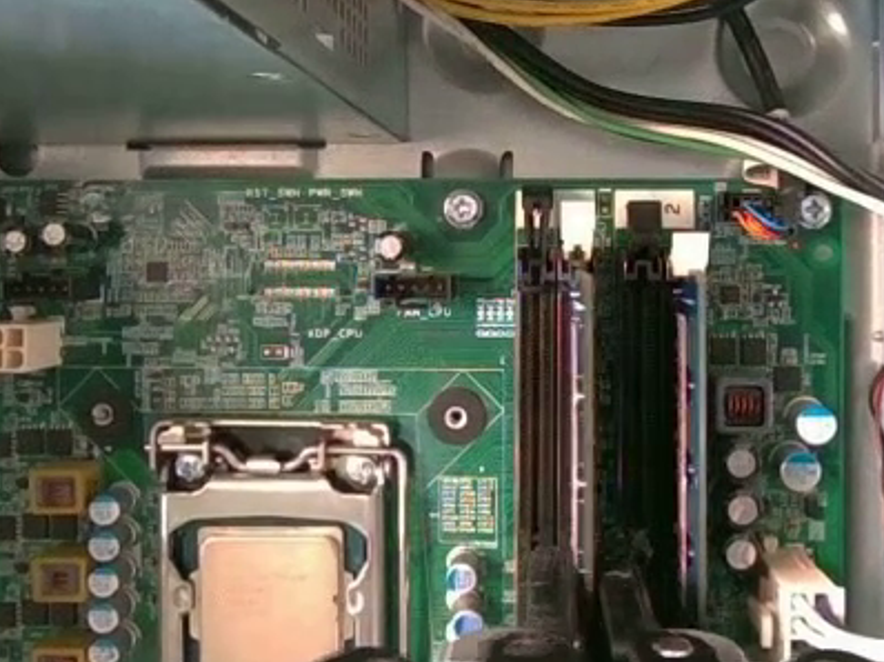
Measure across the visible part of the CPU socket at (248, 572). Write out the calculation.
Real span ≈ 5.0 cm
Opposite edges: (160, 576), (404, 565)
Apparent span = √((404 − 160)² + (576 − 565)²) = 244 px
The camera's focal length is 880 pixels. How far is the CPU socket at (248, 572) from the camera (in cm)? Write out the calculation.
Distance = focal length × real span / apparent span = 880 × 5.0 / 244 = 18.0 cm
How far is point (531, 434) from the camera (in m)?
0.165
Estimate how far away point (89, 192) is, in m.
0.186
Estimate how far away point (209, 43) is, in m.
0.098
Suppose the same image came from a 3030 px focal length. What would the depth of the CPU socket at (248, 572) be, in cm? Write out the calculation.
Distance = focal length × real span / apparent span = 3030 × 5.0 / 244 = 62.1 cm
